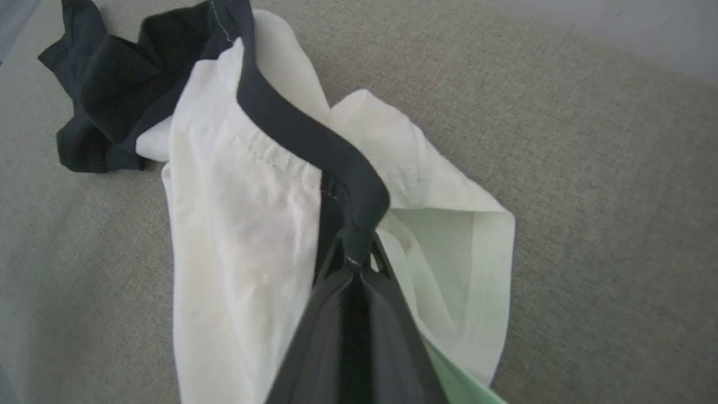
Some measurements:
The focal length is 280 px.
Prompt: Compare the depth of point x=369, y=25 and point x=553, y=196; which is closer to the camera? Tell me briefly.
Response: Going with point x=553, y=196.

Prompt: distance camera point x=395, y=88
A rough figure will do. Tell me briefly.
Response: 0.18 m or so.

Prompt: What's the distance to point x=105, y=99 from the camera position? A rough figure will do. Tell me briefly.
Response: Maybe 0.20 m.

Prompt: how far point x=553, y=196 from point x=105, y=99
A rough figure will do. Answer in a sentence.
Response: The distance is about 0.30 m.

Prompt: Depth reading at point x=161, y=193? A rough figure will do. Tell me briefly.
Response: Somewhere near 0.19 m.

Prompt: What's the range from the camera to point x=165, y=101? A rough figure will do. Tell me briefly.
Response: Estimated at 0.21 m.

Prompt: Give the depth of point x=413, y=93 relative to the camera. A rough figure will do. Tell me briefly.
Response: 0.17 m.

